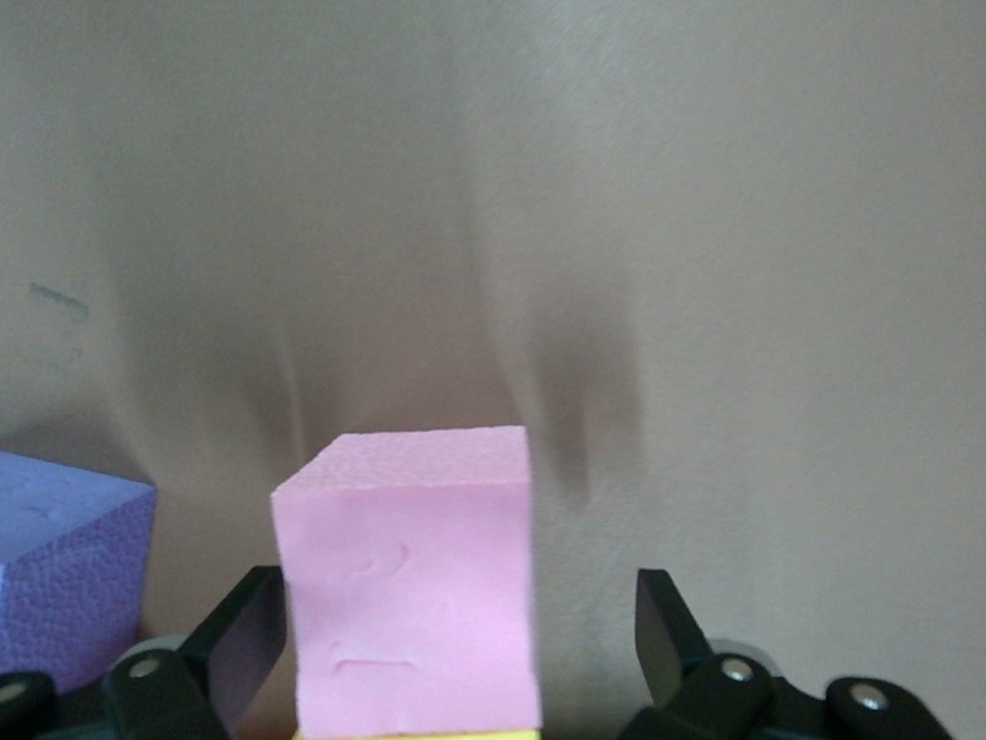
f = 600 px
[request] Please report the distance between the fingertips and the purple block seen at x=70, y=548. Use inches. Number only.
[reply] 4.2
